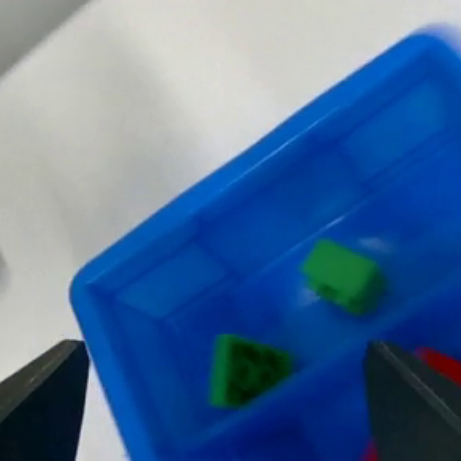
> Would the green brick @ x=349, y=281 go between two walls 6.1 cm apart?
yes
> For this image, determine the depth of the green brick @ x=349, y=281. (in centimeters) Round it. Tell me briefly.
Estimated at 29 cm.
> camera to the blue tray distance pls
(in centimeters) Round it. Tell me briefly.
Maybe 33 cm.
